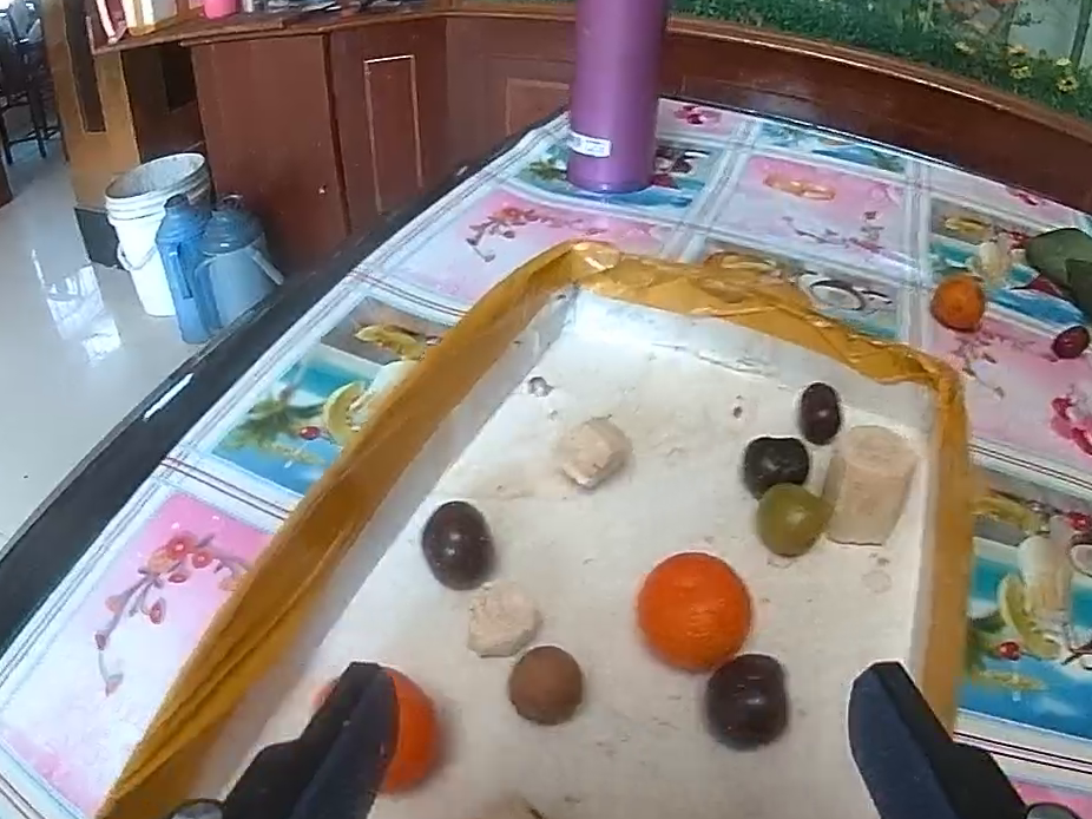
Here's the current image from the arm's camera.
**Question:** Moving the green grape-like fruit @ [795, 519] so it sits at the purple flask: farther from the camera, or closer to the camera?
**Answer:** Farther

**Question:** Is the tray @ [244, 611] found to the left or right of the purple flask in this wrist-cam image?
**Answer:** Left

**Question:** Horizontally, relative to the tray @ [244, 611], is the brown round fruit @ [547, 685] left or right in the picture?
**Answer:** Right

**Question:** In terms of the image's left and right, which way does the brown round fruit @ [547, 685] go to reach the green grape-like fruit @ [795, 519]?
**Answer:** Right

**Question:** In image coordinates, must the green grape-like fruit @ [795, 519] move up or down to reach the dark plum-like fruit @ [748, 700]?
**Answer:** Down

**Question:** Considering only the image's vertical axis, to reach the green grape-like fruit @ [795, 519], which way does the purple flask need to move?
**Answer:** Down

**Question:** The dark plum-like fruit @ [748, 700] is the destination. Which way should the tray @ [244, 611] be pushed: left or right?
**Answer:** Right

